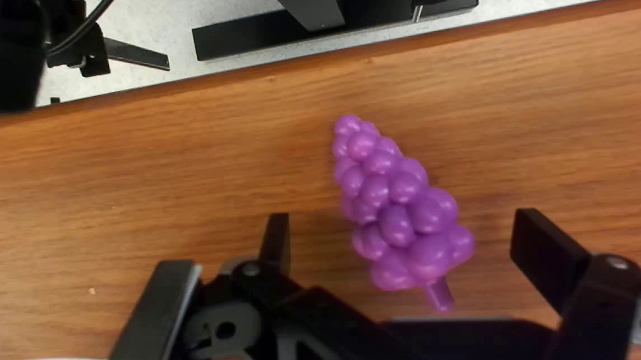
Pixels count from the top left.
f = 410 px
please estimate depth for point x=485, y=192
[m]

0.166 metres.

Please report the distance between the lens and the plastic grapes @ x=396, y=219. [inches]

5.8 inches.

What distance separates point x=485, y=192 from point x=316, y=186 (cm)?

7.0 centimetres.

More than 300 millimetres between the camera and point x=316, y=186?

No.

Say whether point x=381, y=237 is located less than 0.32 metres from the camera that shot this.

Yes.

